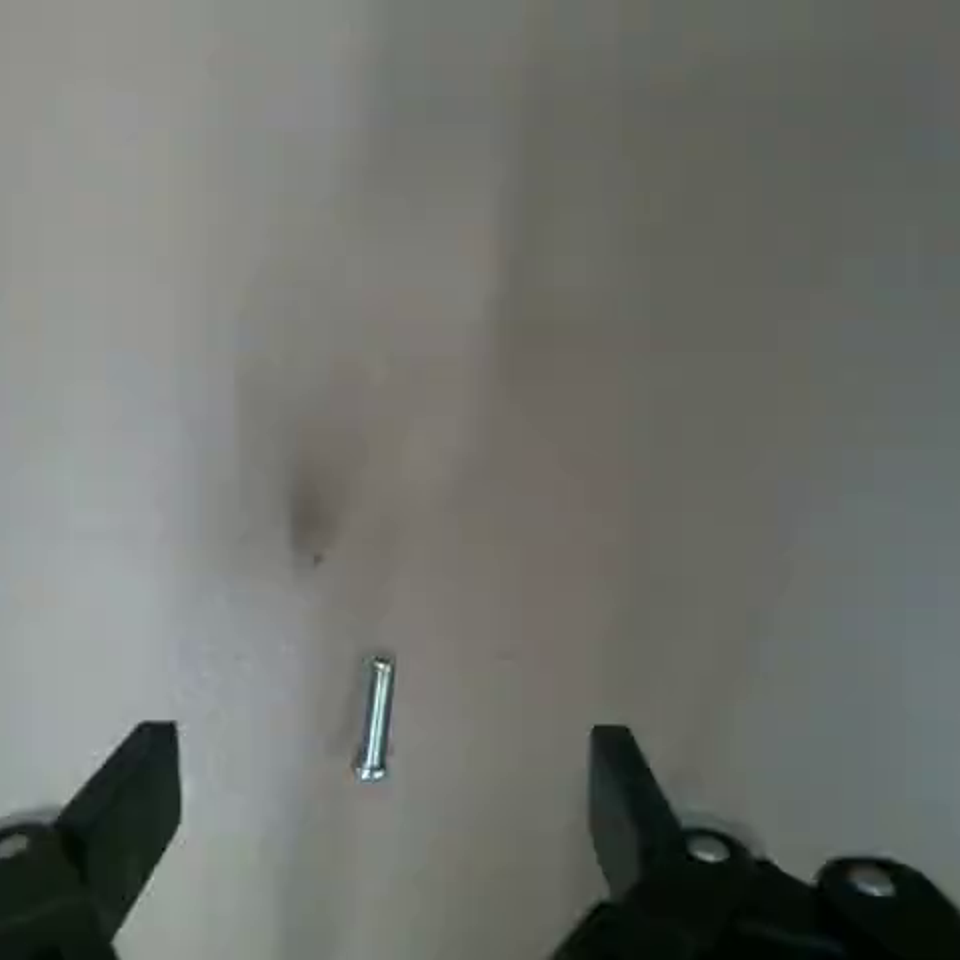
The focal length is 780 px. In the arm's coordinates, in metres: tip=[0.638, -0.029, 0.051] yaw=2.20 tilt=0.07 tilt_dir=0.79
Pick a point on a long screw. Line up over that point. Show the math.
Long screw: at (371, 717)
Spot straight below the gripper: (400, 639)
Gap right in the picture ≈ -0.008 m
Gap up in the picture ≈ -0.023 m
Picture right, in the arm's axes = (cos(yaw), sin(yaw)) = (cos(2.20), sin(2.20)) = (-0.589, 0.808)
Picture up, in the arm's axes = (-sin(yaw), cos(yaw)) = (-0.808, -0.589)
Move = gap right * picture right + gap up * picture up = -0.008 * (-0.589, 0.808) + (-0.023) * (-0.808, -0.589) = (0.023, 0.007) m
Target = tip + move = (0.638, -0.029) + (0.023, 0.007) = (0.661, -0.022) m
Length of the move = sqrt(0.023^2 + 0.007^2) = 0.024 m
Lined up to begin with (within 0.02 m)? 0.024 >= 0.02, so no
